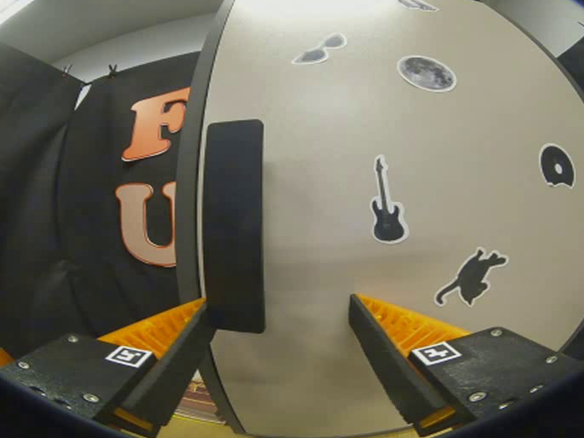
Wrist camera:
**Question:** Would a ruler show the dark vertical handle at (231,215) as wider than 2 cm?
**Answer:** Yes

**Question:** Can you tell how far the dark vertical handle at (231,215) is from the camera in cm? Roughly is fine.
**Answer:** 14 cm

